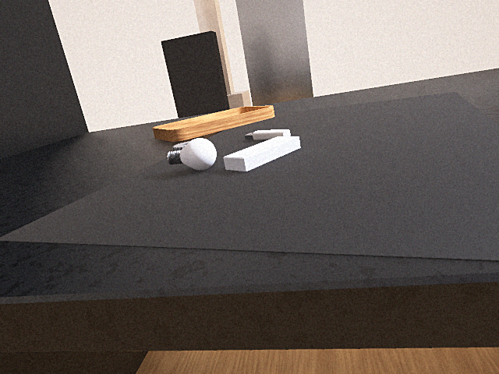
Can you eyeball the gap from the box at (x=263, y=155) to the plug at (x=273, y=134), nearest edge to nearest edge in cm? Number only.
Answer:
3.4
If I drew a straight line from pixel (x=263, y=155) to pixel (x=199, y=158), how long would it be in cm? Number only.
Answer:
5.2
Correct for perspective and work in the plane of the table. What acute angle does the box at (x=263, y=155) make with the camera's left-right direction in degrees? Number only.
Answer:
46
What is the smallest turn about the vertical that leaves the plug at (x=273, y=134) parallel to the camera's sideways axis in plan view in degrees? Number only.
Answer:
37
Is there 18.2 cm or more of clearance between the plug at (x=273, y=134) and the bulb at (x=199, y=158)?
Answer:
No.
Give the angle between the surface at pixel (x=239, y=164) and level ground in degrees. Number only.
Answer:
90
